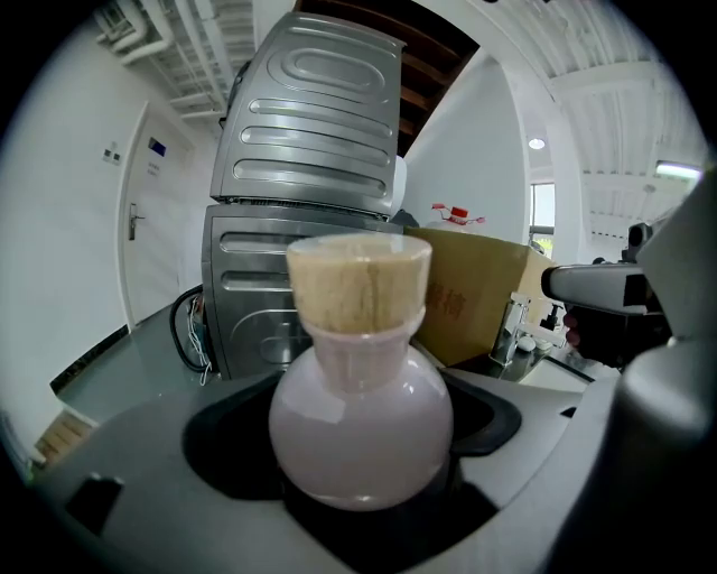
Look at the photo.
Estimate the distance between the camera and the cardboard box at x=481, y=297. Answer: 42.1 cm
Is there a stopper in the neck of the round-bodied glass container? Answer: Yes, a stopper is fitted in the neck of the container.
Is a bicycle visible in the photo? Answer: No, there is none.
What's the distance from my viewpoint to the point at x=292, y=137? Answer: 31.2 cm
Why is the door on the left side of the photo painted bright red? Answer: The door on the left is white, not bright red.
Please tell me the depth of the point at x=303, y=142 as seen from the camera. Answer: 32.5 cm
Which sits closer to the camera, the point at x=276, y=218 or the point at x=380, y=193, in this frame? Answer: the point at x=276, y=218
